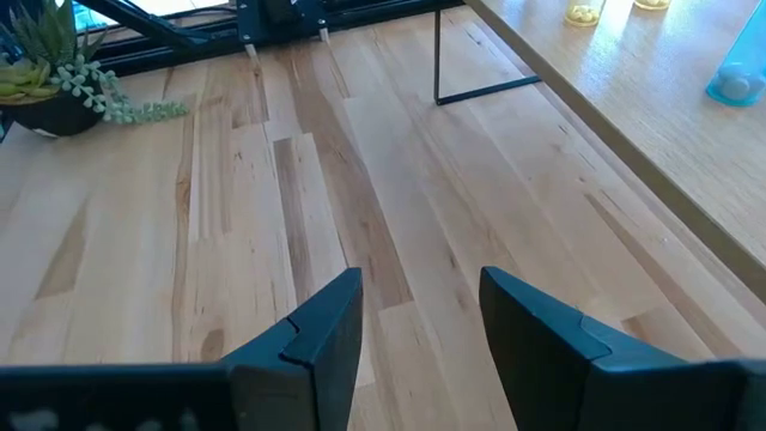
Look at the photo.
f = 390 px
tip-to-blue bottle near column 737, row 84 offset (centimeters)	right by 16, then up by 5, then forward by 10
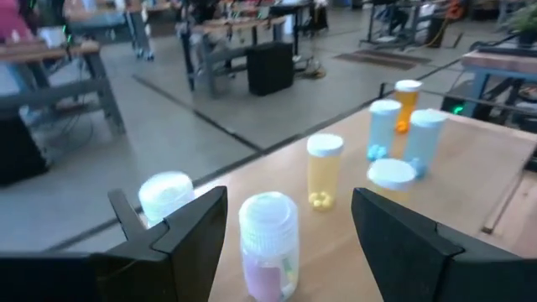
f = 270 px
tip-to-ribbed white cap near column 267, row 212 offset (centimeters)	left by 1, then down by 3, then forward by 3
